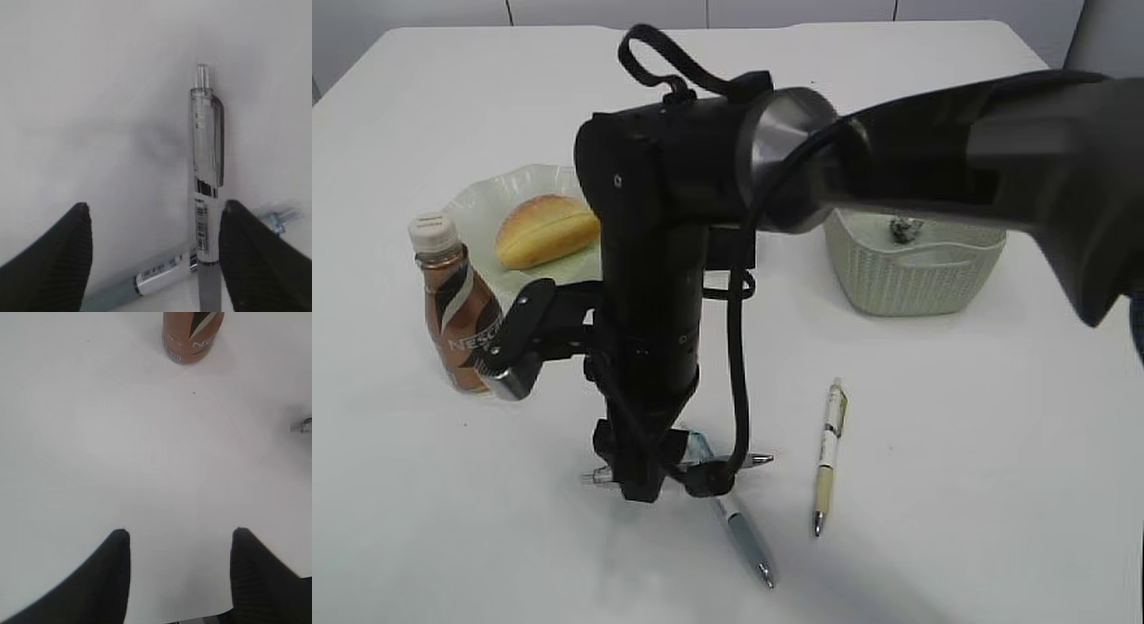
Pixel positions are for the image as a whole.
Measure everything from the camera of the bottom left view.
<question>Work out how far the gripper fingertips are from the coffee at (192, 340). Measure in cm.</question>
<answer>24.5 cm</answer>
